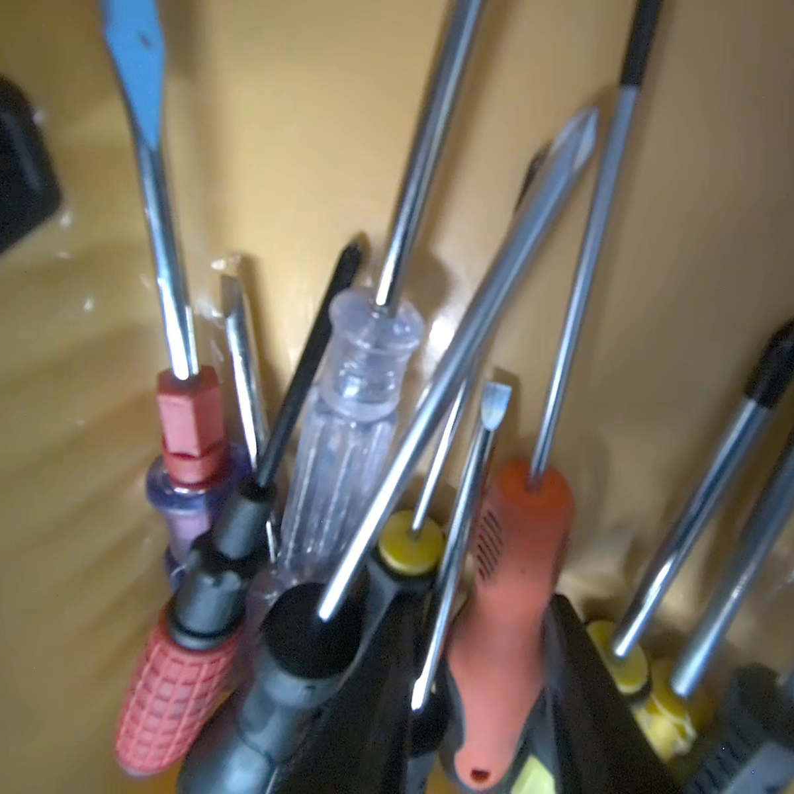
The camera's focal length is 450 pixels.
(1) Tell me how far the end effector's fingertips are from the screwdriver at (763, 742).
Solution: Something like 5.7 cm.
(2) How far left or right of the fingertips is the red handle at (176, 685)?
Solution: Looks like 5.9 cm left.
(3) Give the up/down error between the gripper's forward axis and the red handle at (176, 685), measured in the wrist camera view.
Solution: Should be 0.3 cm down.
